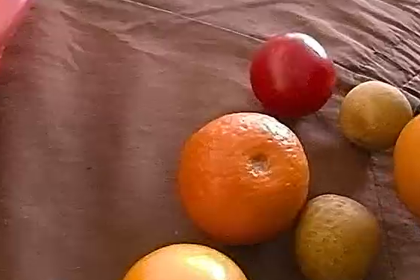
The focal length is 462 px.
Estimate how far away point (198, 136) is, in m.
0.131
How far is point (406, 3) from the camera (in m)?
0.202
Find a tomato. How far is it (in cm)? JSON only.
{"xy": [291, 73], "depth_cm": 15.1}
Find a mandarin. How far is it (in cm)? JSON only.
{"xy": [244, 176], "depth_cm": 12.2}
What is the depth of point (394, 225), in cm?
14.4
